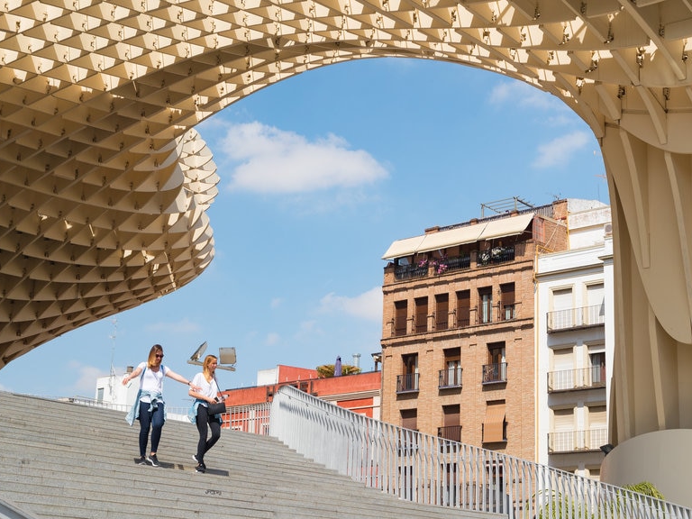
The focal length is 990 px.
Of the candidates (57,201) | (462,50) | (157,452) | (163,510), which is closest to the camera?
(163,510)

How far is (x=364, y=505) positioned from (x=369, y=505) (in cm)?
8

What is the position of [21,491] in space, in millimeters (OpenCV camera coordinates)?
(-3750, 2682, 11655)

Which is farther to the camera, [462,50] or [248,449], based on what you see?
[462,50]

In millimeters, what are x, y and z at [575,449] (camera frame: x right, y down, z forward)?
(10719, 8871, 46006)

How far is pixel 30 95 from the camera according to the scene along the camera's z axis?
103ft

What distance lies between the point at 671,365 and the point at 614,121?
5.59 meters

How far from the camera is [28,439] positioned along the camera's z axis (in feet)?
49.2

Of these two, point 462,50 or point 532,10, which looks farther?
point 462,50

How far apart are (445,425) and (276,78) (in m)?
26.6

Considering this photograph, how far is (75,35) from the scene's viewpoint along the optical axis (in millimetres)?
28732

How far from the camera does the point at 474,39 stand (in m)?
23.2

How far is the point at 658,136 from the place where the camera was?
68.3 feet

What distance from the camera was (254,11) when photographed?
2756 cm

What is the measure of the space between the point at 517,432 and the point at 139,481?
3782 cm

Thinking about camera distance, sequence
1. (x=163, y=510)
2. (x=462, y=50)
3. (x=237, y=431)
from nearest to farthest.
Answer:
(x=163, y=510) < (x=237, y=431) < (x=462, y=50)

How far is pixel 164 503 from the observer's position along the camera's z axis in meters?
12.8

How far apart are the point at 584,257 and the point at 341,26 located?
26990 millimetres

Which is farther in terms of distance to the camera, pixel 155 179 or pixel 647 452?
pixel 155 179

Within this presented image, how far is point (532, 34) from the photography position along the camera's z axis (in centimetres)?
2196

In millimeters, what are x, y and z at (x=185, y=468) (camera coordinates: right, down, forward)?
(-2475, 3215, 15430)

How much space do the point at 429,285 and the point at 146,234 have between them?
65.4 feet

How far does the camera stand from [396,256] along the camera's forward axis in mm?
59051
